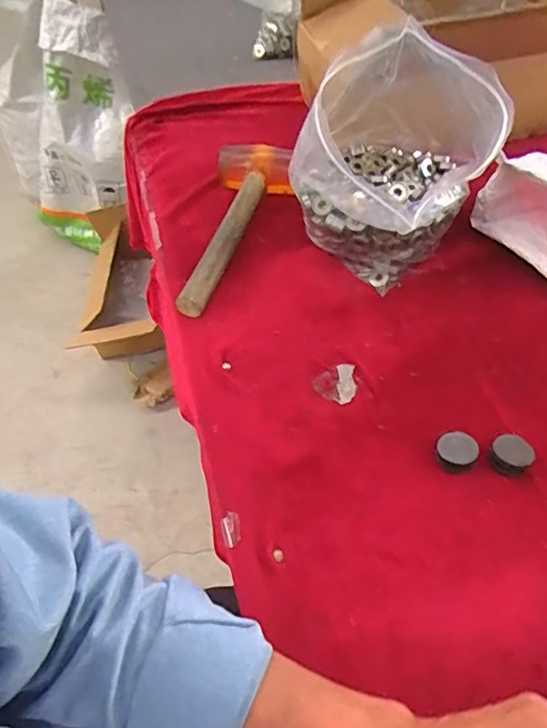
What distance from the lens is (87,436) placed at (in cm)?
136.2

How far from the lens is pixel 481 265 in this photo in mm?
611

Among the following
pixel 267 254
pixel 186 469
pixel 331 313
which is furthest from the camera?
pixel 186 469

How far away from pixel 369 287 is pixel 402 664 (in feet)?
1.25

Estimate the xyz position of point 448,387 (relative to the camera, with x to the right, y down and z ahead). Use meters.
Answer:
(0.166, 0.023, 0.508)

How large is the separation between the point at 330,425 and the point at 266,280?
0.20 meters

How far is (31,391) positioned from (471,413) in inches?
52.30

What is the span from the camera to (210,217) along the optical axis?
723 millimetres

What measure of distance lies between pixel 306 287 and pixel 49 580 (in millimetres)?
395

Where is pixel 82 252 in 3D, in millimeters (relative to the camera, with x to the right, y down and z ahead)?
(-666, -387, 1923)

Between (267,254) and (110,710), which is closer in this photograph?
(110,710)

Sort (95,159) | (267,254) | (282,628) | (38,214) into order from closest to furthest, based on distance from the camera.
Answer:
1. (282,628)
2. (267,254)
3. (95,159)
4. (38,214)

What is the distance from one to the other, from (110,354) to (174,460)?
39.5 cm

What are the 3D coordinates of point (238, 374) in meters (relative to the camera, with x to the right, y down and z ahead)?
(-0.035, 0.010, 0.532)

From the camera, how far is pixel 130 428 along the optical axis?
1347mm

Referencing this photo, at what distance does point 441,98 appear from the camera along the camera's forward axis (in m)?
0.54

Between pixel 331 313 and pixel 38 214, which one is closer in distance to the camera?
pixel 331 313

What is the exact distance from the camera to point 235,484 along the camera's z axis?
0.45 metres

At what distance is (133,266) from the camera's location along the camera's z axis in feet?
5.18

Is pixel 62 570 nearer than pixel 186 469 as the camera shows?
Yes

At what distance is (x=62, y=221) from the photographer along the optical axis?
192.4 centimetres

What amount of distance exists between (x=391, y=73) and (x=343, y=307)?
23.5cm

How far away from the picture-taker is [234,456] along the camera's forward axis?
46.9 centimetres
